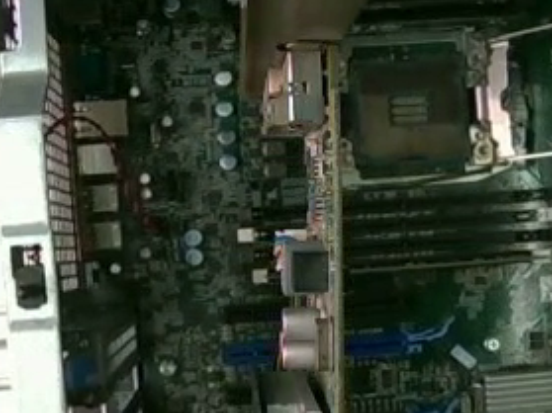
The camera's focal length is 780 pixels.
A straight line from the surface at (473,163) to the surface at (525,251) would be 0.052 meters long.
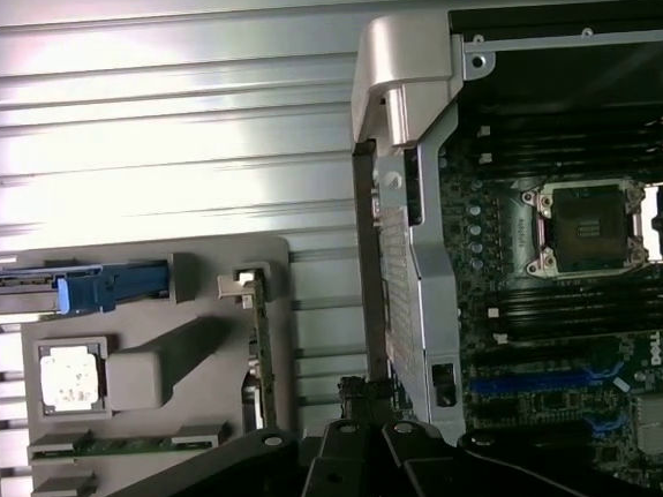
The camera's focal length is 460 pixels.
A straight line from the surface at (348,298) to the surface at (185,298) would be 0.127 meters long.
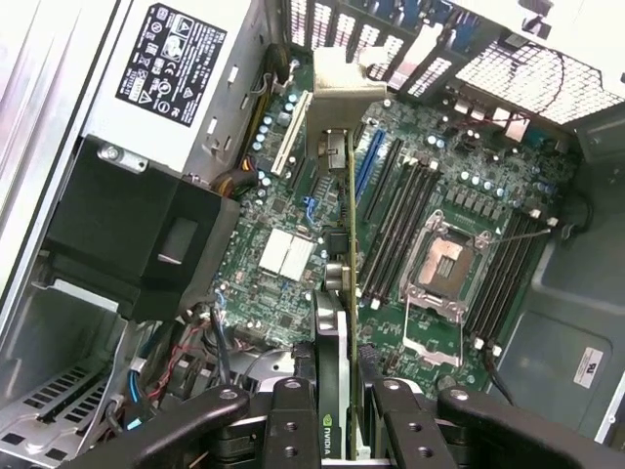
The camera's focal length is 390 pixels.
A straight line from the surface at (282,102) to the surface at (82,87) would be 0.190 meters long.
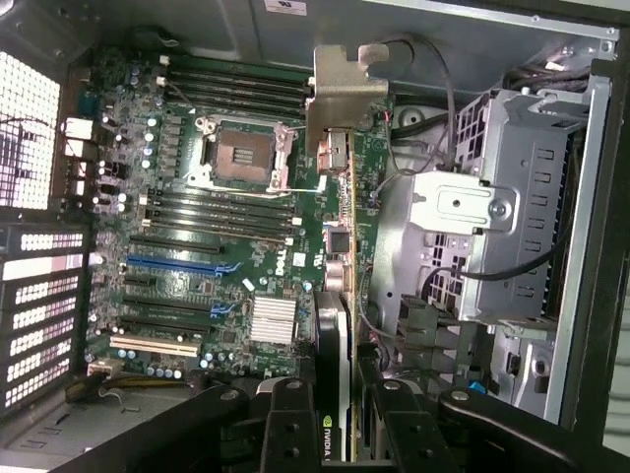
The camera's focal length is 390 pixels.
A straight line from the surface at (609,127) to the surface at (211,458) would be 0.298 meters long.
